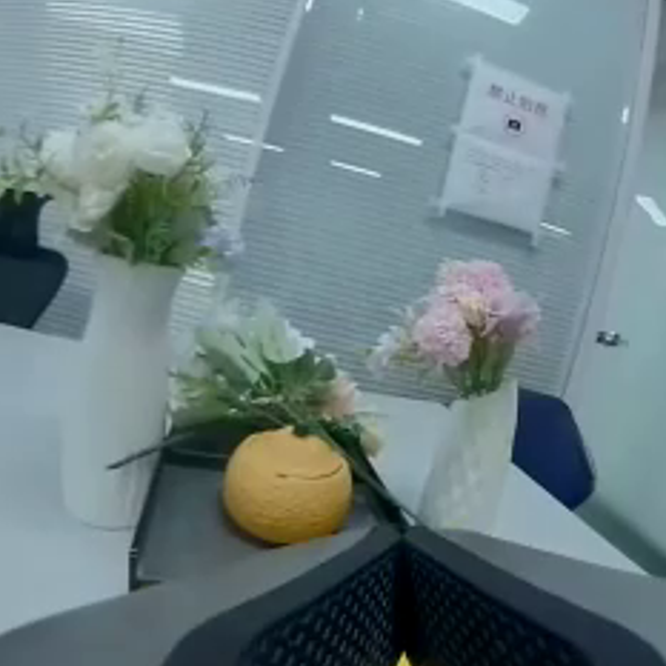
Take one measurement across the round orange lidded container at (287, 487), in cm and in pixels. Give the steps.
True size: about 9.5 cm
Edges: (221, 485), (353, 485)
Apparent size = 353 - 221 = 132 px
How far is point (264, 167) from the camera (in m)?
1.14
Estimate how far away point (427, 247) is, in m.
1.25
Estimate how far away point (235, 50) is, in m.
1.09
